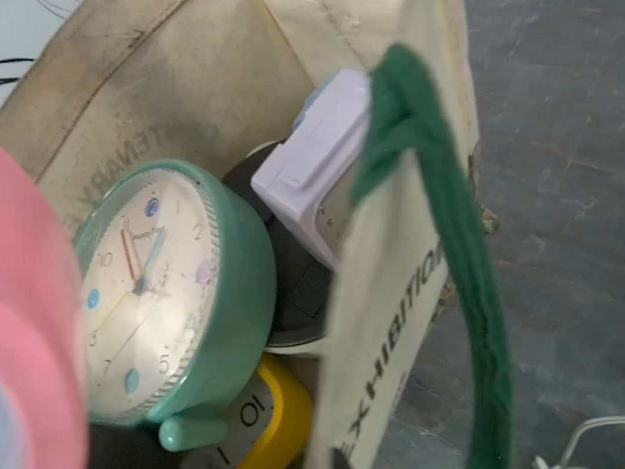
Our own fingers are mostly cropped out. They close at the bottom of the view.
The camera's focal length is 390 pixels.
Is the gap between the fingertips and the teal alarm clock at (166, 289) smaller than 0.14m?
Yes
